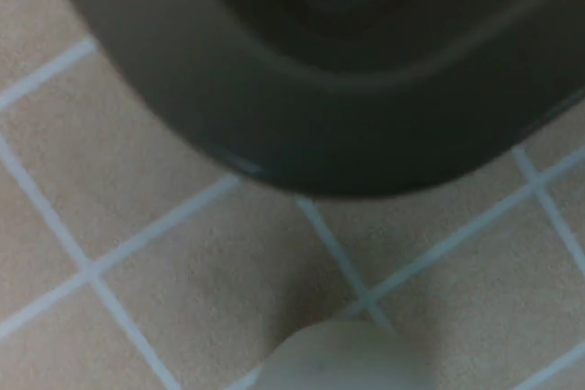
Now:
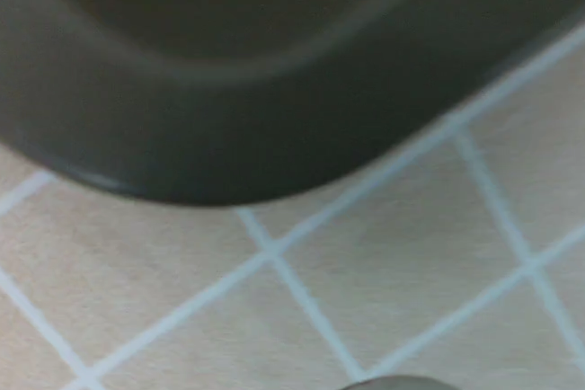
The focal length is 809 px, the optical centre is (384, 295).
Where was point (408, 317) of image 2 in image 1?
[497, 370]
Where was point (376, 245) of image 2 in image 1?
[467, 297]
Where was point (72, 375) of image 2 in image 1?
out of view
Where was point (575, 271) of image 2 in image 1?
out of view
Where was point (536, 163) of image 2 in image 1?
out of view
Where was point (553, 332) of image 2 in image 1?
out of view
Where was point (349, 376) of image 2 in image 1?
out of view
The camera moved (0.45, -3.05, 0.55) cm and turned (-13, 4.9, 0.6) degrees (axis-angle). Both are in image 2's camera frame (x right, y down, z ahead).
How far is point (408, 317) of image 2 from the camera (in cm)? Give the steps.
In image 1: (497, 370)
Lens distortion: small
With the camera's turn undone = (497, 370) rotated by (13, -4.9, -0.6) degrees = (427, 185)
Disparity in y = 185 - 317 = -132 px
Pixels from centre = 185 - 295 = -110 px
Depth = (focal length * move down - pixels from centre * move ahead) / disparity = (809 * (-3.05) - (-110) * 0.55) / (-132) = (-2467.45 - (-60.5)) / (-132) = -2406.95 / (-132) = 18.2 cm
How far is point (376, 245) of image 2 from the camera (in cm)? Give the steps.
In image 1: (467, 297)
Lens distortion: small
With the camera's turn undone = (467, 297) rotated by (13, -4.9, -0.6) degrees = (398, 110)
Disparity in y = 110 - 245 = -135 px
Pixels from centre = 110 - 295 = -185 px
Depth = (focal length * move down - pixels from centre * move ahead) / disparity = (809 * (-3.05) - (-185) * 0.55) / (-135) = (-2467.45 - (-101.75)) / (-135) = -2365.7 / (-135) = 17.5 cm
